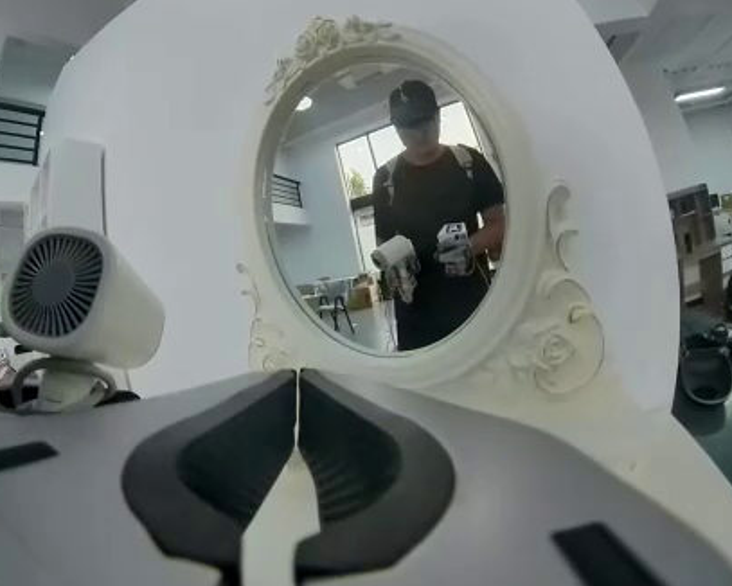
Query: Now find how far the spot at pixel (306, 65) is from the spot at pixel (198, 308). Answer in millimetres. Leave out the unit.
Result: 645
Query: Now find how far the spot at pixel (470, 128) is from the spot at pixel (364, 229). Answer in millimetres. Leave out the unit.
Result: 247
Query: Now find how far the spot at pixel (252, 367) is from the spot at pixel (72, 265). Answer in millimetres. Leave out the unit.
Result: 536
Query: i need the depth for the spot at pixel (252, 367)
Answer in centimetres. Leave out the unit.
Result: 58.1
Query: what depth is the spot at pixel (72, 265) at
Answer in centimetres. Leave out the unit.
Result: 8.8
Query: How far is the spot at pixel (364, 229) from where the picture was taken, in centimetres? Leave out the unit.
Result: 48.5
